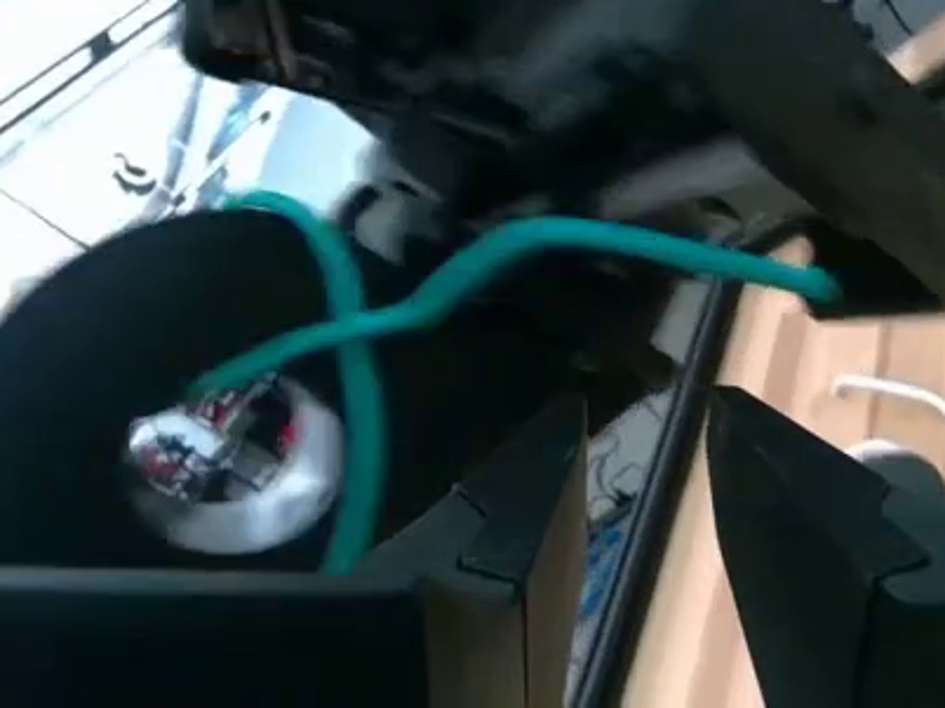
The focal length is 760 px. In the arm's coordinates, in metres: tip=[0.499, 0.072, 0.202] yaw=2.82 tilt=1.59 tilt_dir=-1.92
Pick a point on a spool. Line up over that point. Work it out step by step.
Spool: pixel (90, 379)
Spot straight below the gripper: below the picture
Gap right in the picture ~ -0.035 m
Gap up in the picture ~ -0.015 m (measured parallel to the ground, though from here the point appears above the landing spot)
Picture right, in the arm's axes = (cos(yaw), sin(yaw)) = (cos(2.82), sin(2.82)) = (-0.949, 0.316)
Picture up, in the arm's axes = (-sin(yaw), cos(yaw)) = (-0.316, -0.949)
Move = gap right * picture right + gap up * picture up = -0.035 * (-0.949, 0.316) + (-0.015) * (-0.316, -0.949) = (0.038, 0.003) m
Goal = tip + move = (0.499, 0.072) + (0.038, 0.003) = (0.537, 0.075) m
Length of the move = sqrt(0.038**2 + 0.003**2) = 0.038 m
Lined up before moving (within 0.02 m)? 0.038 >= 0.02, so no
